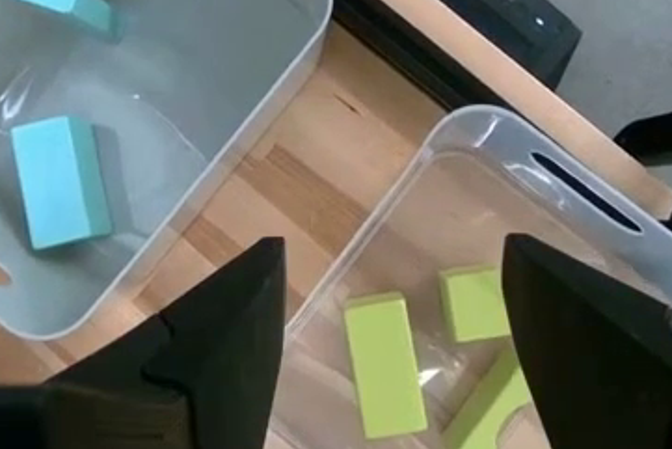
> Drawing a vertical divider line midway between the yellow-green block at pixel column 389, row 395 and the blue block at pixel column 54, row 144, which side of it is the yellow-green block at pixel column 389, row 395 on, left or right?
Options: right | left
right
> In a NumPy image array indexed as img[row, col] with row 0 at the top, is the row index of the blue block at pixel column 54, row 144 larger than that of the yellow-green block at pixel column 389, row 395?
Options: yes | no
no
